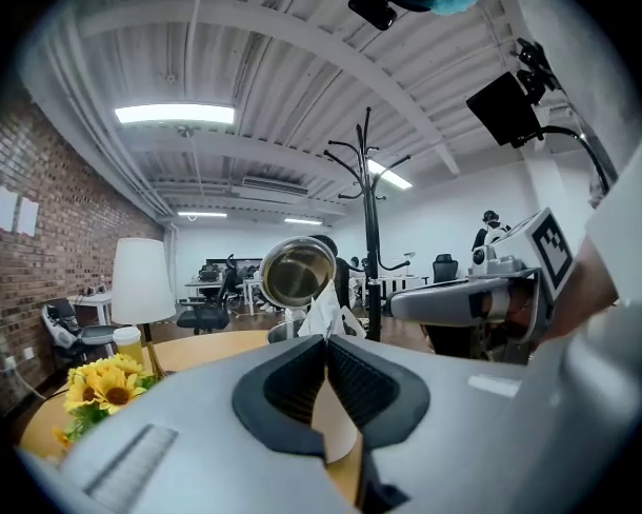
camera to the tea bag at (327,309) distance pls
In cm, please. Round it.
Its depth is about 12 centimetres.
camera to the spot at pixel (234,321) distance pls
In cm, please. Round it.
Its depth is about 276 centimetres.
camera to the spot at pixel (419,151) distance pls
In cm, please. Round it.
Its depth is about 224 centimetres.
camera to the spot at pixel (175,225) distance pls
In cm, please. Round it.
Its depth is about 345 centimetres.
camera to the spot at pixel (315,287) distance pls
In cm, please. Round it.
Its depth is about 27 centimetres.
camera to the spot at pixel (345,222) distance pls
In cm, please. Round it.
Its depth is about 461 centimetres.
